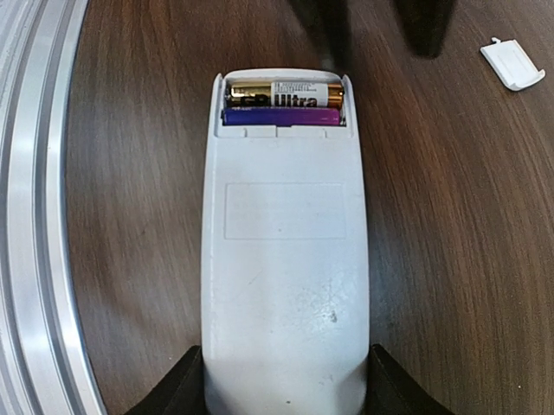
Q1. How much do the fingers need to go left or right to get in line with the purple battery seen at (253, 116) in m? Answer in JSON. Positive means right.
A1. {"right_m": -0.012}

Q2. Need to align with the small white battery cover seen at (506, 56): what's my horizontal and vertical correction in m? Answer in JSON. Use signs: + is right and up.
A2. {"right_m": 0.145, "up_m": 0.122}

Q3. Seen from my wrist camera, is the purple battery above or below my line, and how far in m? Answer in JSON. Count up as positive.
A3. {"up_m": 0.076}

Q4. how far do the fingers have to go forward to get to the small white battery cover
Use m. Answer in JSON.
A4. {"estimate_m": 0.100}

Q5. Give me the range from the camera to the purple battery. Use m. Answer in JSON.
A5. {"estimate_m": 0.099}

